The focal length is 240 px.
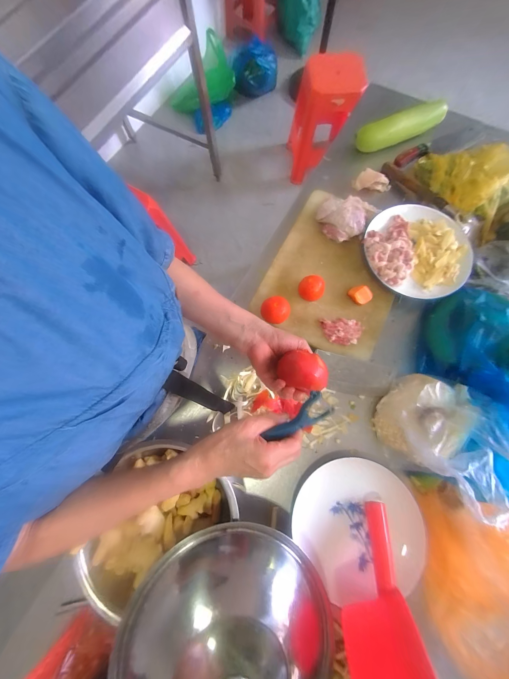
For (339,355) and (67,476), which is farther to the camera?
(339,355)

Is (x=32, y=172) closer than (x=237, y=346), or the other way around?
(x=32, y=172)

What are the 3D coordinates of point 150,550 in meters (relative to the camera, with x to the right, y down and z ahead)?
(-0.181, 0.369, 0.413)

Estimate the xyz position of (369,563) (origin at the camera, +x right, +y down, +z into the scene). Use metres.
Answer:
(0.221, 0.430, 0.454)

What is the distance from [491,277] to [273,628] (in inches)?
30.69

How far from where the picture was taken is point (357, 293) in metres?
0.542

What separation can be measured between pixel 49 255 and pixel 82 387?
100mm

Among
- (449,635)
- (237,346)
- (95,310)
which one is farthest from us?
(449,635)

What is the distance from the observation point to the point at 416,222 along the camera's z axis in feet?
1.912

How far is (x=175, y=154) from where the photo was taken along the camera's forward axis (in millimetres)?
1553

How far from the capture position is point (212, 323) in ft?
1.215

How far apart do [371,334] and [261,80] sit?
2126 millimetres

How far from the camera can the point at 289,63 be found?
1893mm

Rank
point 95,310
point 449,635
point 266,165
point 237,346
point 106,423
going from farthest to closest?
point 266,165 > point 449,635 > point 237,346 > point 106,423 > point 95,310

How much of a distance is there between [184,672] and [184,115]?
8.152 ft

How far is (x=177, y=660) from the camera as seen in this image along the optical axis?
36.4 centimetres

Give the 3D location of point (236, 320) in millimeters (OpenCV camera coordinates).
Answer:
(-28, -29, 369)

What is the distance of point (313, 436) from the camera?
0.515 meters

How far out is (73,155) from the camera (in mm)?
183

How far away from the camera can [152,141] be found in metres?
1.548

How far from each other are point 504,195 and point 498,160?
0.082 m

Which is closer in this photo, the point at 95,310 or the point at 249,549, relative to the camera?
the point at 95,310

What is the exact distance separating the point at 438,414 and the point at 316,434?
22.6 centimetres
